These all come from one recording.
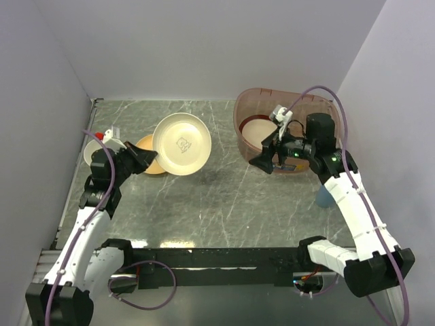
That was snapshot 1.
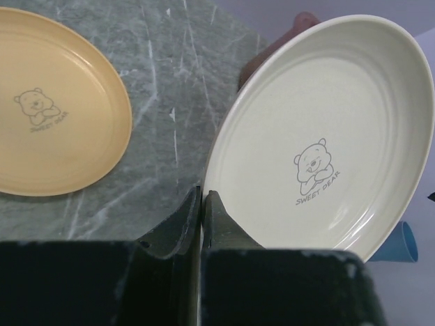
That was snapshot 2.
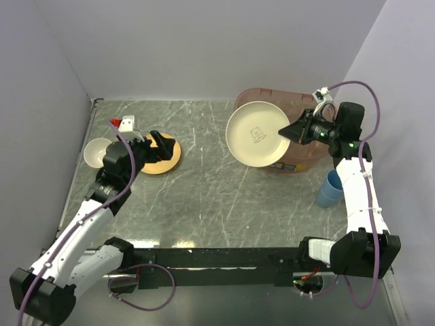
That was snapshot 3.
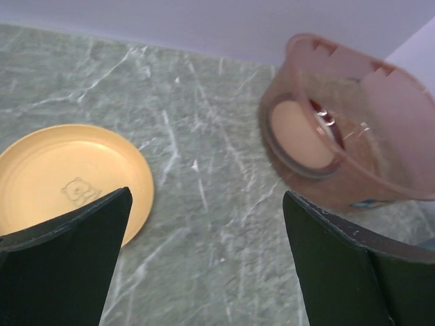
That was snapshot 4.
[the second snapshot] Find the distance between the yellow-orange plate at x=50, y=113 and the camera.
30.3 cm

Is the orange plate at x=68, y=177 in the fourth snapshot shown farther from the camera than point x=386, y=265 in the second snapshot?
no

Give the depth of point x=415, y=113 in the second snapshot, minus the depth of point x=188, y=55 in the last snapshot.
-38.8 cm

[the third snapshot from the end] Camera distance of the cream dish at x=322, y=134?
19.0 cm

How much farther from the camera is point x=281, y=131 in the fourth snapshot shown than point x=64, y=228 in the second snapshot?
24.3 cm

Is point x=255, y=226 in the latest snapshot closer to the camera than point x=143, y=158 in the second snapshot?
no

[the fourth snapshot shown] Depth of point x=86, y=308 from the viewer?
10.2 cm

